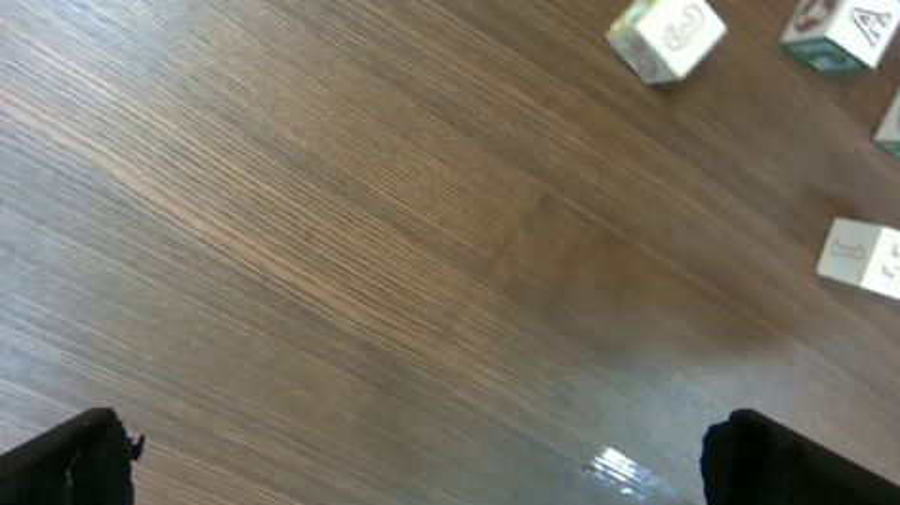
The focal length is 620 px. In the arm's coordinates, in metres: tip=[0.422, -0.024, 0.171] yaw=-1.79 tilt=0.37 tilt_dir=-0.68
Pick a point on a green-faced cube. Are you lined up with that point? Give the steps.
Green-faced cube: at (843, 23)
Where the gripper would land: (357, 245)
Gap right in the image ≈ 0.209 m
Gap up in the image ≈ 0.099 m
Image right, in the arm's axes = (cos(yaw), sin(yaw)) = (cos(-1.79), sin(-1.79)) = (-0.217, -0.976)
Image up, in the arm's axes = (-sin(yaw), cos(yaw)) = (0.976, -0.217)
Move = gap right × image right + gap up × image up = 0.209 × (-0.217, -0.976) + 0.099 × (0.976, -0.217) = (0.051, -0.225) m
Goal = tip + move = (0.422, -0.024) + (0.051, -0.225) = (0.473, -0.249) m
Length of the move = √(0.051² + (-0.225)²) = 0.231 m
Lined up (within 0.02 m)? 0.231 ≥ 0.02, so no
